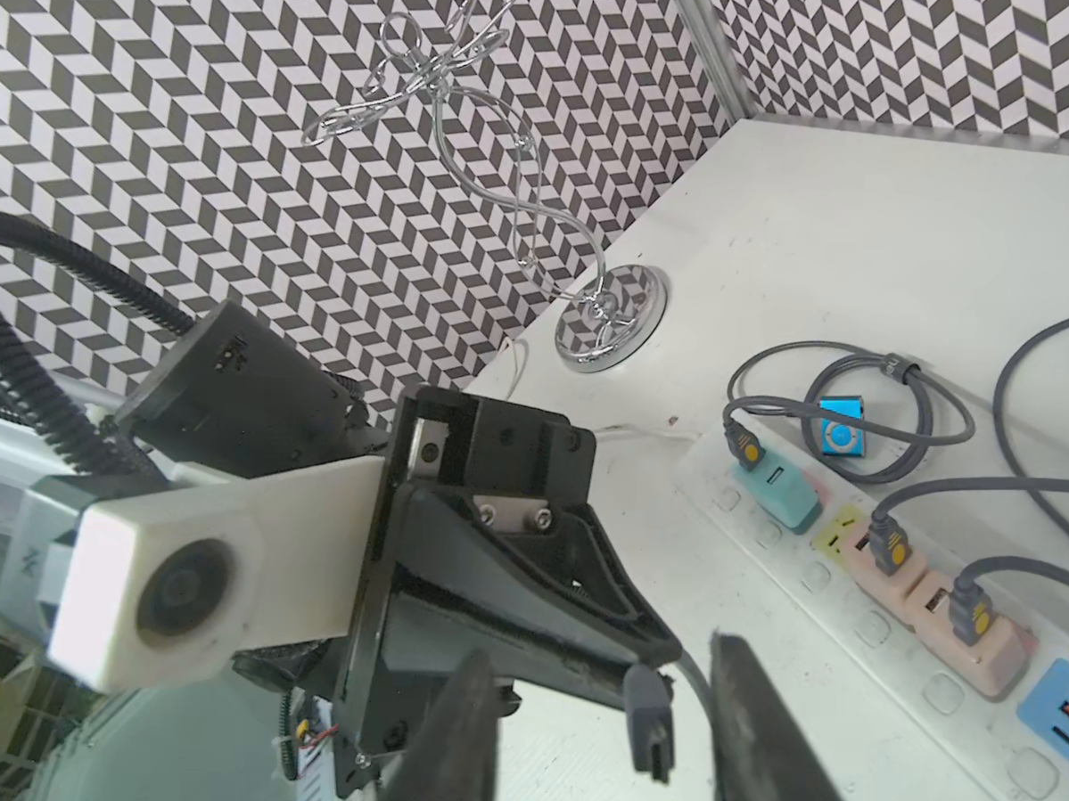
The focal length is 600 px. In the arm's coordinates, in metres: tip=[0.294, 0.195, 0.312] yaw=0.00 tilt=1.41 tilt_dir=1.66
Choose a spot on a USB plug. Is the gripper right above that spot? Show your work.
USB plug: at (646, 709)
Spot straight below the gripper: (668, 747)
Gap right in the image ≈ -0.002 m
Gap up in the image ≈ 0.005 m
Image right, in the arm's axes = (cos(yaw), sin(yaw)) = (cos(0.00), sin(0.00)) = (1.000, 0.000)
Image up, in the arm's axes = (-sin(yaw), cos(yaw)) = (0.000, 1.000)
Move = gap right × image right + gap up × image up = -0.002 × (1.000, 0.000) + 0.005 × (0.000, 1.000) = (-0.002, 0.005) m
New position = tip + move = (0.294, 0.195) + (-0.002, 0.005) = (0.292, 0.200) m
Distance to move = √((-0.002)² + 0.005²) = 0.005 m
Lined up (within 0.02 m)? 0.005 < 0.02, so yes
